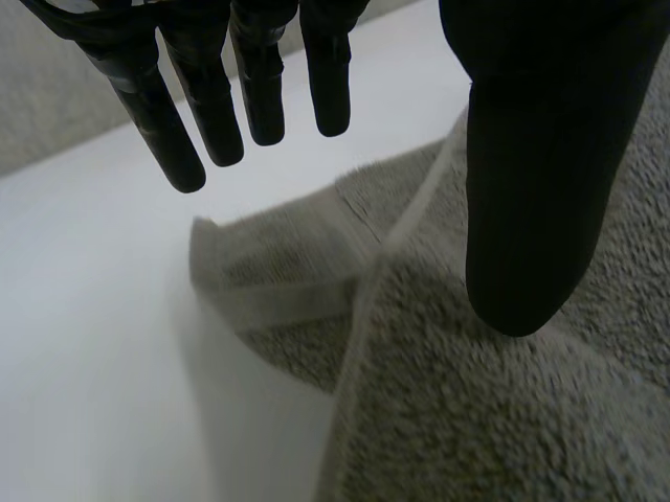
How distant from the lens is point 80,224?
0.35 meters

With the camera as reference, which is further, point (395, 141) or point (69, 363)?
point (395, 141)

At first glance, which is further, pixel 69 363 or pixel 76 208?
pixel 76 208

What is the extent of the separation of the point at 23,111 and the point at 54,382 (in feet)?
1.48

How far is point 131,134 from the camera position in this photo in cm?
51.7

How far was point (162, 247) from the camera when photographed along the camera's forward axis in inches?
11.24

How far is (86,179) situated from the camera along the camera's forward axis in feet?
1.42

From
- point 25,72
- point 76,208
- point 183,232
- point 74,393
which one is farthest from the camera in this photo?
point 25,72

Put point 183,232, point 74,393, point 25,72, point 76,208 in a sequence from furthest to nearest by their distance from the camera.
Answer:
point 25,72 > point 76,208 > point 183,232 > point 74,393

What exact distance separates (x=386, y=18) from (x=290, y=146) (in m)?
0.42

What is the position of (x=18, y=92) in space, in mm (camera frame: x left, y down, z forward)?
(385, -197, 494)

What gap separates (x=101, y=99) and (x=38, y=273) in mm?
329

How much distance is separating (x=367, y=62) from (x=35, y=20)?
1.272 feet

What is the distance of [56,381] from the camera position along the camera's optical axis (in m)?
0.21

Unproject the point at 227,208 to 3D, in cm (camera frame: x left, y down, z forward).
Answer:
(8.0, -3.4, 30.3)

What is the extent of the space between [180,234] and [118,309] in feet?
0.23

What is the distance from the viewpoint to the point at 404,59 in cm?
46.1

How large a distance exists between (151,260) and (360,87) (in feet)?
0.91

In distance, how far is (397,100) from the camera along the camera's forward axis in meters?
0.38

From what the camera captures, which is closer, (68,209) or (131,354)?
(131,354)

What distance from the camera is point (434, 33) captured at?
51.2 cm

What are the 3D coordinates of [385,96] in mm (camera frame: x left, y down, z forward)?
(-47, -151, 390)

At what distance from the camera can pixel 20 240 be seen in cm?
36.1
